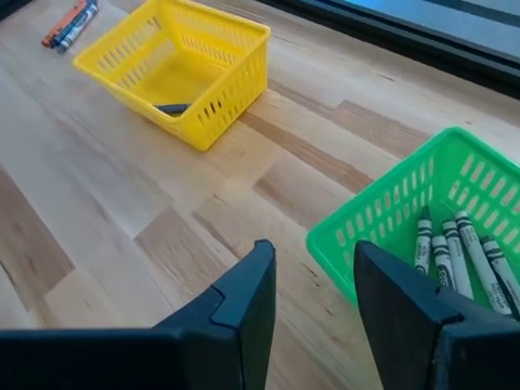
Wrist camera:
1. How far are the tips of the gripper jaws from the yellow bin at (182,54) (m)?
The gap is 0.336 m.
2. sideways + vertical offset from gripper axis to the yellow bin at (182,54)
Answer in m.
In the end effector's frame, pointing the fingers straight at the yellow bin at (182,54) calls for a shift of 0.123 m left and 0.064 m up.
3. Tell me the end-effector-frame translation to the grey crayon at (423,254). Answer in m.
It's 0.073 m right, 0.055 m down and 0.094 m forward.
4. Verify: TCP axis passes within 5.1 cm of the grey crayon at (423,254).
No.
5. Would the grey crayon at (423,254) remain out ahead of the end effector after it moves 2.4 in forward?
Yes.
